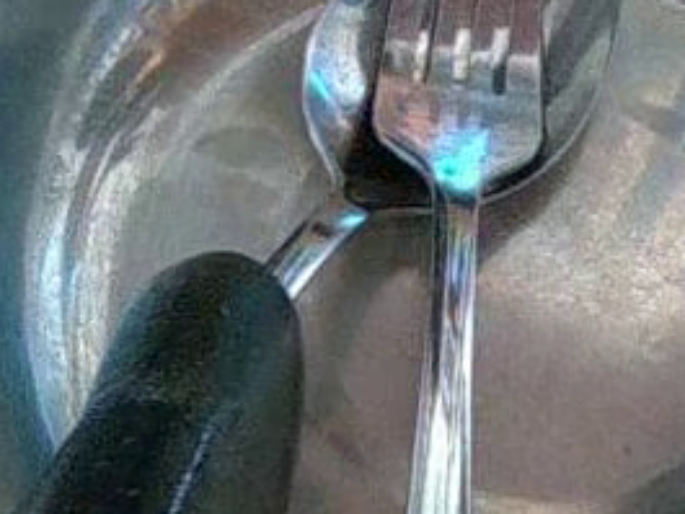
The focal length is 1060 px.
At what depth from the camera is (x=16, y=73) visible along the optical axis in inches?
5.81

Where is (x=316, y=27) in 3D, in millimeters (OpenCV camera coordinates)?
(-3, -32, 147)

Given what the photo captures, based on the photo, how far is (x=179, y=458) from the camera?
0.235 feet

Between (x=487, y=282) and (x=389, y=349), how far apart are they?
0.65 inches

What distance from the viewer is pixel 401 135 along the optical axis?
139 millimetres

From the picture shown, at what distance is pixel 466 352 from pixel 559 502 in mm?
23

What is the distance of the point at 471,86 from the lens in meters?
0.139

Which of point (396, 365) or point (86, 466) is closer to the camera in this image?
point (86, 466)

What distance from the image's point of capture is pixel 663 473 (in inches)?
5.13

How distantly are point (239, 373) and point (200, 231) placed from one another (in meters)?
0.068

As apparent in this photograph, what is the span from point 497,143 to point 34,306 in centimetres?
6.4

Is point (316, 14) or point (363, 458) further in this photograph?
point (316, 14)

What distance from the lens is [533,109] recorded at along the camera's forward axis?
0.140 m

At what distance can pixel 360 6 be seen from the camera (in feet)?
0.485

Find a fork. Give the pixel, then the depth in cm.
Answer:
[453,179], 14.0 cm

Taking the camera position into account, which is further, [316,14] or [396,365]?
[316,14]

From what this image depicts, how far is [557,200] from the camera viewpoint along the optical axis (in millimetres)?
149

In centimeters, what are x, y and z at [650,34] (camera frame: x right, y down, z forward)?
(5.1, -3.7, 16.6)

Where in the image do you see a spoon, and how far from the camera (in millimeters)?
(342,73), 145 millimeters
